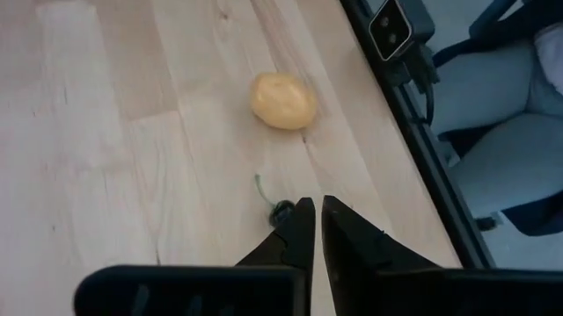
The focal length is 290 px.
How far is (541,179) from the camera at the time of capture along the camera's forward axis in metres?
0.510

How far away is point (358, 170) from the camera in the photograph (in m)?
0.255

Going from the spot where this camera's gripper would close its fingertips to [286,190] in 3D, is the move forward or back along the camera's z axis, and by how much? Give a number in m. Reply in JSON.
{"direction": "forward", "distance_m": 0.128}

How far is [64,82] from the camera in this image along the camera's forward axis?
23.3 cm

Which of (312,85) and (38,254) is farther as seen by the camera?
(312,85)

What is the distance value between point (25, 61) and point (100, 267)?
7.14 inches

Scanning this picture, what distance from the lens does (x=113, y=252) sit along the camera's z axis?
203 mm

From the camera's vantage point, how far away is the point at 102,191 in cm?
21.3

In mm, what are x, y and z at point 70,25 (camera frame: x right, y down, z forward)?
(-188, -120, 247)

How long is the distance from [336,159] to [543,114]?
550 millimetres

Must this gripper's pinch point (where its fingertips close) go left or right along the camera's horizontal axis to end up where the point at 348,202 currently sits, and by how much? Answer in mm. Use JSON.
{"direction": "right", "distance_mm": 45}

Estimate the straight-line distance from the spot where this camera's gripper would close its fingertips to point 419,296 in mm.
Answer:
75

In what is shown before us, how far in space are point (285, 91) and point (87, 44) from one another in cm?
18.0

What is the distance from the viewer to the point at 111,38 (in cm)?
25.0

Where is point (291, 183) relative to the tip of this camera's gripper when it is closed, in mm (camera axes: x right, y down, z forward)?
(-4, 0, 131)

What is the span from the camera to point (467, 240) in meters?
0.248

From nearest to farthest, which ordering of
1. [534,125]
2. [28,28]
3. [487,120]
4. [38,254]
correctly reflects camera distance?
1. [38,254]
2. [28,28]
3. [534,125]
4. [487,120]

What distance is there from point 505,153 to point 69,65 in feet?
2.212

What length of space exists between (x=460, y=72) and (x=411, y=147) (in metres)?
0.443

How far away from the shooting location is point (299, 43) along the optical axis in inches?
11.17

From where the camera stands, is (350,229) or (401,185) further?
(401,185)

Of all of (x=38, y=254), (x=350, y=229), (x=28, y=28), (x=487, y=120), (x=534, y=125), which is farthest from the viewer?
(x=487, y=120)

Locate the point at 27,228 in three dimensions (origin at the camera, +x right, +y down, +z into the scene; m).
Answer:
(-0.180, 0.048, 0.198)

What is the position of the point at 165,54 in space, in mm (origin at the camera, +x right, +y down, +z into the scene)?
(-107, -96, 255)

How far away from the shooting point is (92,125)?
8.90 inches

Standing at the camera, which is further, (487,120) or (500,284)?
(487,120)

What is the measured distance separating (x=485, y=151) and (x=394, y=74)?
39.6 centimetres
